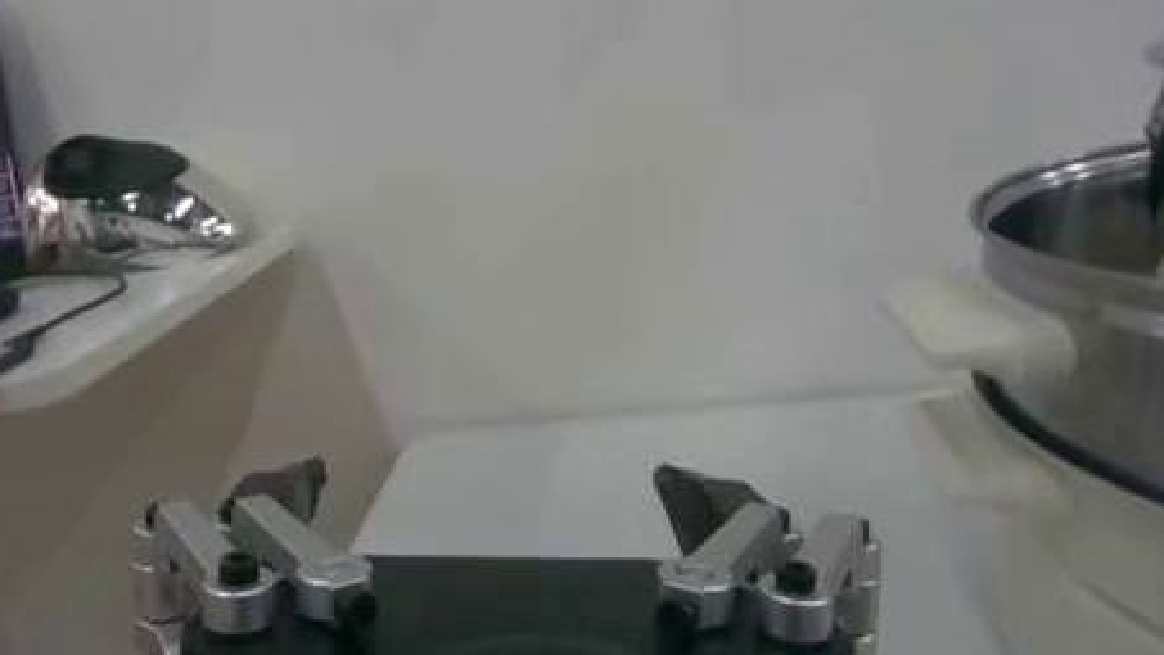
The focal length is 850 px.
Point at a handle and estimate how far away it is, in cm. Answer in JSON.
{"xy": [975, 327], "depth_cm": 30.7}
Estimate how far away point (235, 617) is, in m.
0.150
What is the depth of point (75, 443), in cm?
86.4
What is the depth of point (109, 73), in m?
0.756
